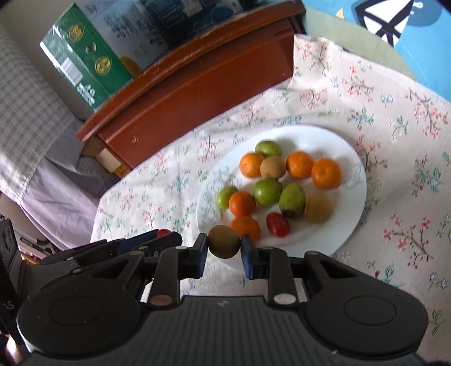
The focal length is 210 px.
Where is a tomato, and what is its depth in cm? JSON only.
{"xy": [278, 225], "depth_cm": 19.7}
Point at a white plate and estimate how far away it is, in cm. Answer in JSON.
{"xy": [324, 238], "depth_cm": 17.4}
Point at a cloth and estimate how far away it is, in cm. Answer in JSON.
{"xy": [395, 122], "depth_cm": 17.9}
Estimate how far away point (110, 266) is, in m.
0.075
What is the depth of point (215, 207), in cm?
26.6
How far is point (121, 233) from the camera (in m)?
0.359
